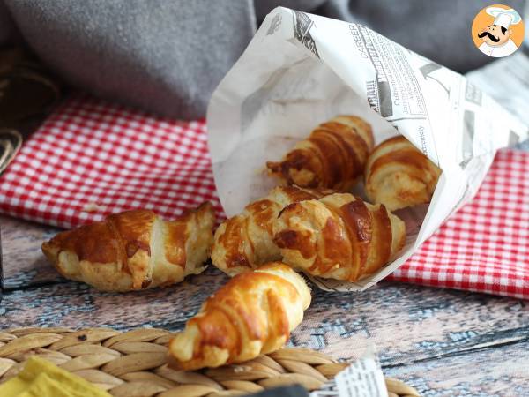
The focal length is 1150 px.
Could you tell me the width of the golden baked croissant at (x=134, y=249)?
[A] 0.023 m
[B] 0.037 m
[B] 0.037 m

I'm curious how long the golden baked croissant at (x=134, y=249) is.
[A] 0.053 m
[B] 0.035 m
[C] 0.080 m
[C] 0.080 m

what is distance of the golden baked croissant at (x=134, y=249) to the camera
[A] 0.552 m
[B] 0.298 m
[A] 0.552 m

